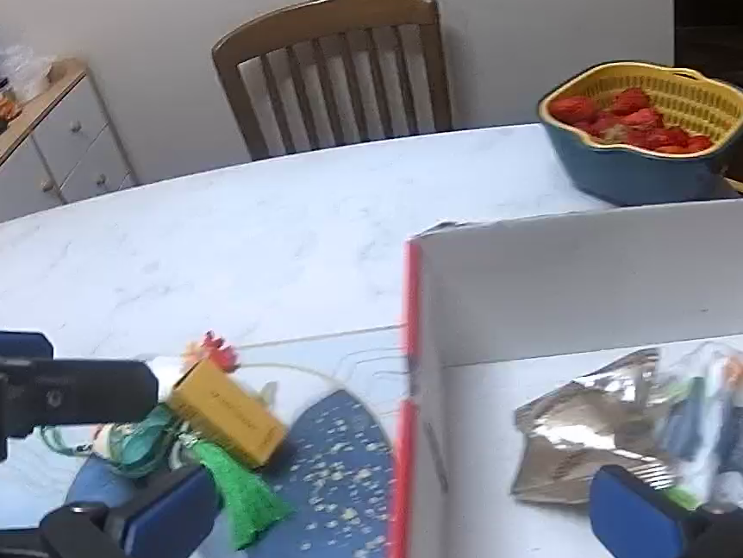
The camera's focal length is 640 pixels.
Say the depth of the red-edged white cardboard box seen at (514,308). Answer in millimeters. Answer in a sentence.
The red-edged white cardboard box seen at (514,308) appears at a camera distance of 403 mm.

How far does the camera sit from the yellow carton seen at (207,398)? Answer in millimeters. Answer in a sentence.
The depth of the yellow carton seen at (207,398) is 378 mm.

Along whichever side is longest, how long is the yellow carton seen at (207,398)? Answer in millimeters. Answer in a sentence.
The maximum extent of the yellow carton seen at (207,398) is roughly 72 mm.

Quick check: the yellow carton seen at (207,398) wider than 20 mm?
yes

